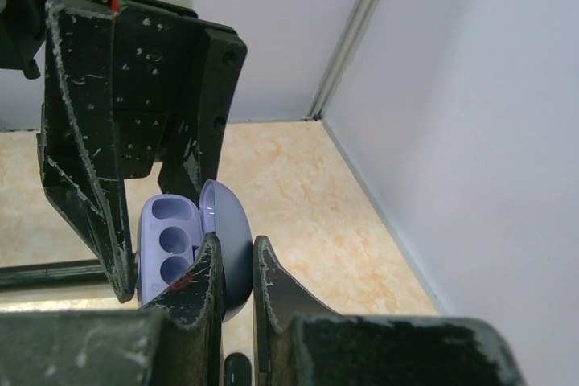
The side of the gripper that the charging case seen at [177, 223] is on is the left.
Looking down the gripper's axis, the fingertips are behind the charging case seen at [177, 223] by 0.3 inches.
